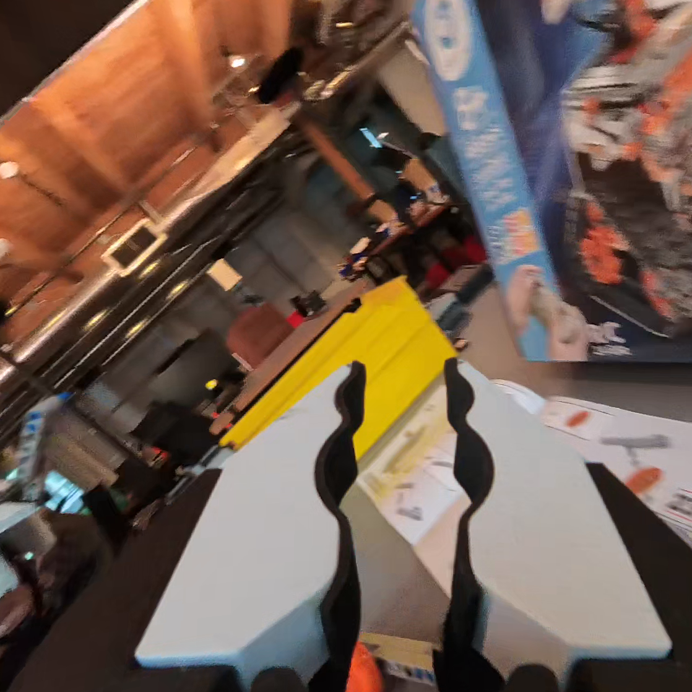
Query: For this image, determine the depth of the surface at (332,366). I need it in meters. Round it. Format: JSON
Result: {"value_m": 0.50}
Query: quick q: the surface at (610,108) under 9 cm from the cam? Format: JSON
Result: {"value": false}
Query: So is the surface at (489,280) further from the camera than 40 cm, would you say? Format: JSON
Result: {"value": true}
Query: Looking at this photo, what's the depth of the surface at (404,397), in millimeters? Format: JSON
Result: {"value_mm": 517}
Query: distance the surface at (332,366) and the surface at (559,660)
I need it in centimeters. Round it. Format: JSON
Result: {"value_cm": 45}
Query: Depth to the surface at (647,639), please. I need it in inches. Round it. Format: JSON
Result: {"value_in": 2}
